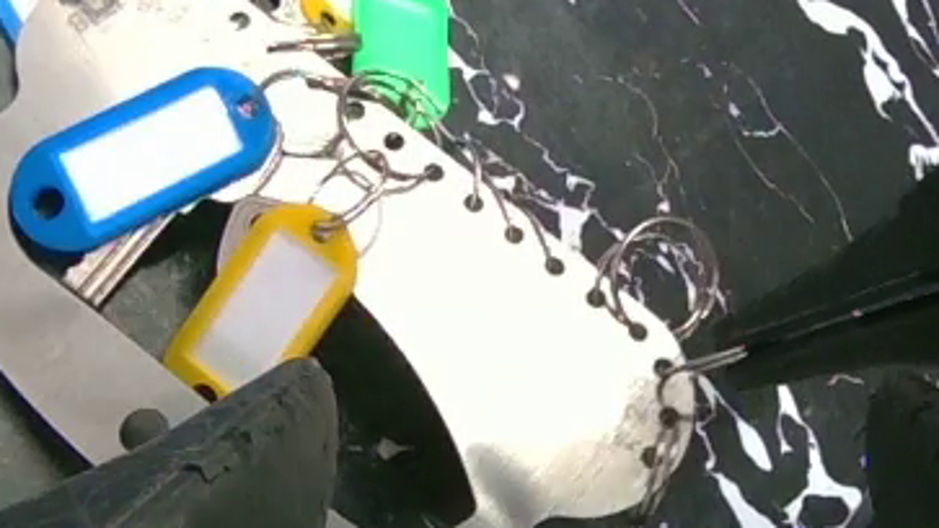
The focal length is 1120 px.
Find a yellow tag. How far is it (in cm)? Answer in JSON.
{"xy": [257, 324], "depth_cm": 19.9}
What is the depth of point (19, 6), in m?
0.21
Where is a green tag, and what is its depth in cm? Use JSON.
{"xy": [402, 9], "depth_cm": 24.9}
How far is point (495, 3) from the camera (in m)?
0.28
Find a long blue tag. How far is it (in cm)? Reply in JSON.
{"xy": [179, 138], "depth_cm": 20.3}
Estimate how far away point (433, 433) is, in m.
0.22
